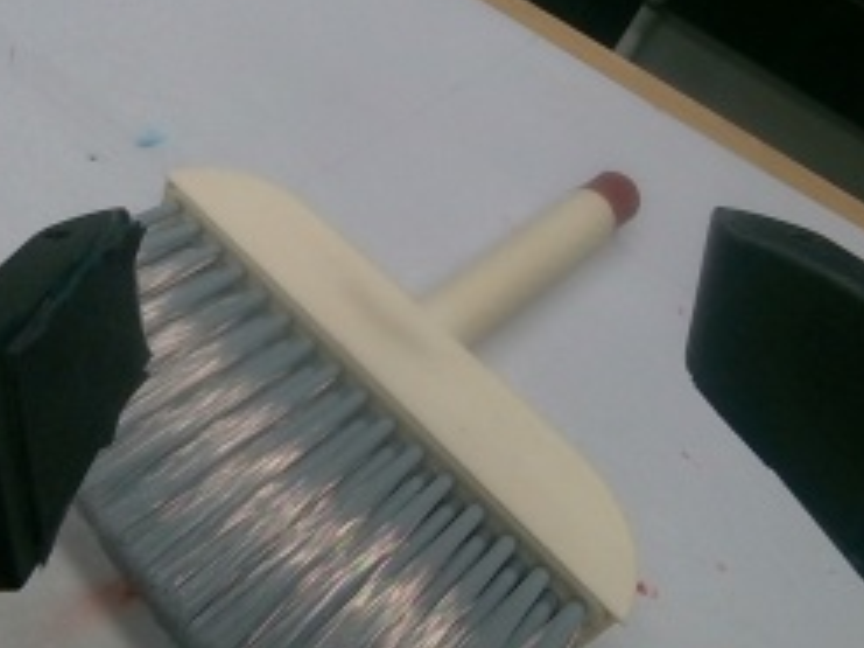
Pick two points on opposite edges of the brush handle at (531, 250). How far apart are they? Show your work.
Physical size: about 2.1 cm
Endpoints: (518, 232), (553, 279)
Size in the image = sqrt((553 - 518)^2 + (279 - 232)^2) = 59 px
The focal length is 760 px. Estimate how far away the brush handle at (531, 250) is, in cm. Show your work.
Distance = focal length * physical size / size in the image = 760 * 2.1 / 59 = 27.1 cm
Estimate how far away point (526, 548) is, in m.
0.172
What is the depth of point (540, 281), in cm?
27.1
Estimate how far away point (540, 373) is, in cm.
24.2
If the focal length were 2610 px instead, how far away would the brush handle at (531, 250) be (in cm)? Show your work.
Distance = focal length * physical size / size in the image = 2610 * 2.1 / 59 = 92.9 cm
